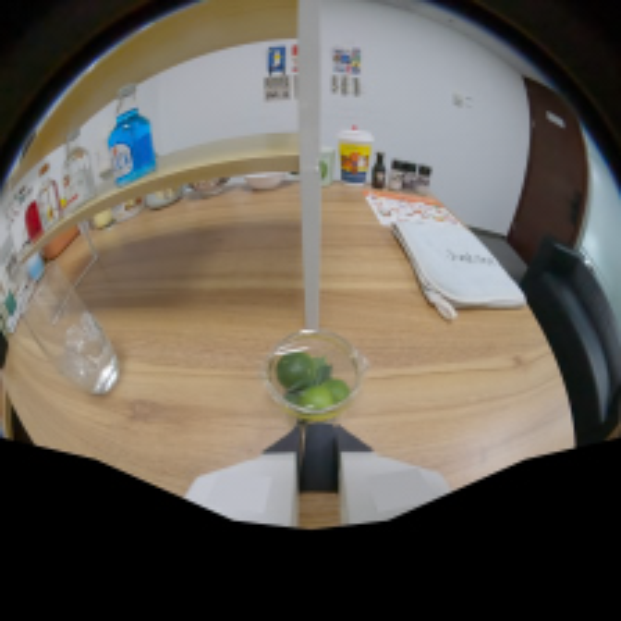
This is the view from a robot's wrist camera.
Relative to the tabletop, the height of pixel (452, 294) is 19 millimeters.
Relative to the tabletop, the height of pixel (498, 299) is 16 millimeters.
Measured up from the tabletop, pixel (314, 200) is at 131 millimeters.
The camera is 184 millimeters above the tabletop.
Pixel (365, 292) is 0 millimeters above the tabletop.
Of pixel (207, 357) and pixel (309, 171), pixel (207, 357) is lower.
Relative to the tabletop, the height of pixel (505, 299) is 16 millimeters.
